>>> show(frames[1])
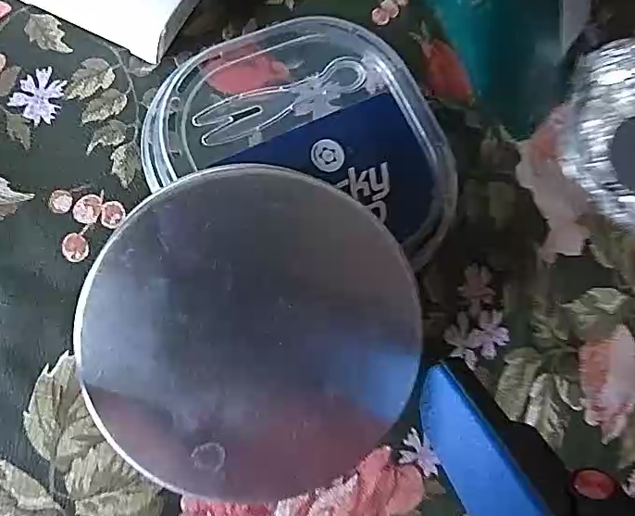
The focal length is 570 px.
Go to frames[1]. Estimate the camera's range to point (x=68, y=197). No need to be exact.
I'd say 13 centimetres.

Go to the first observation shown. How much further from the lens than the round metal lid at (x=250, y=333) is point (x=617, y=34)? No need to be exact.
It's 9 centimetres deeper.

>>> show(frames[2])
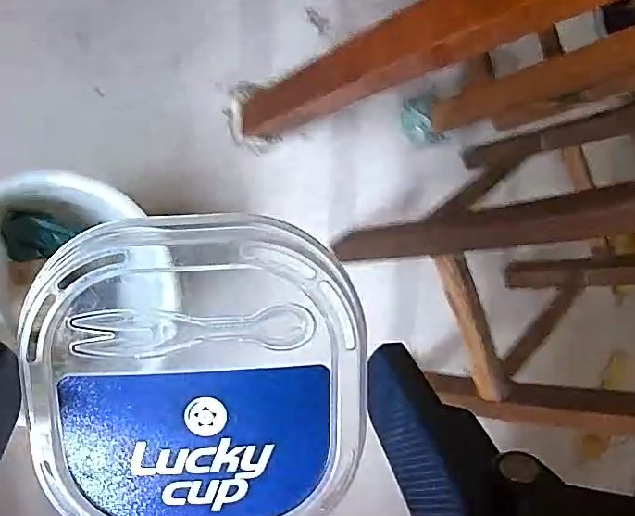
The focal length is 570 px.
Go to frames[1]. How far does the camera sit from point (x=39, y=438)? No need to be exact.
It's roughly 12 centimetres from the lens.

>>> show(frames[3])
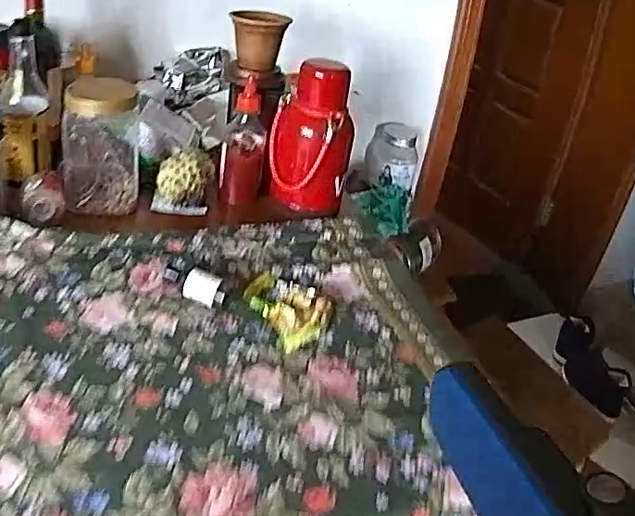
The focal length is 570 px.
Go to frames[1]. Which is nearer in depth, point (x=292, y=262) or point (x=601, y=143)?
Pretty sure it's point (x=292, y=262).

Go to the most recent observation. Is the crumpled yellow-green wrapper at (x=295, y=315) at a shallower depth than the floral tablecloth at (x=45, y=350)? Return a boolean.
False

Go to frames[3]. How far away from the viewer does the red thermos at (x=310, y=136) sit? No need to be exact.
69 centimetres, roughly.

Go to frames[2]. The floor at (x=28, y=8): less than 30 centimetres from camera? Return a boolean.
False

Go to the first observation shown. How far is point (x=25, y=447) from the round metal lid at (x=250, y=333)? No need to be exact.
It's about 6 centimetres.

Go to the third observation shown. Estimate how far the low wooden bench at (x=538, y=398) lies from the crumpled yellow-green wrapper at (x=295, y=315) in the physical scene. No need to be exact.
It comes to 60 centimetres.

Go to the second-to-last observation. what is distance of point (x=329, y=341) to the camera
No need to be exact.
That's 12 centimetres.

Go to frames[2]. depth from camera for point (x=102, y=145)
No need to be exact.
Roughly 55 centimetres from the viewpoint.

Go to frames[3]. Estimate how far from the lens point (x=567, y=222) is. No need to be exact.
It's 188 centimetres away.

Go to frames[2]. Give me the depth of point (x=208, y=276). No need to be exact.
12 centimetres, roughly.

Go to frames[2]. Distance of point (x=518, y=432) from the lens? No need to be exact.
Close to 94 centimetres.

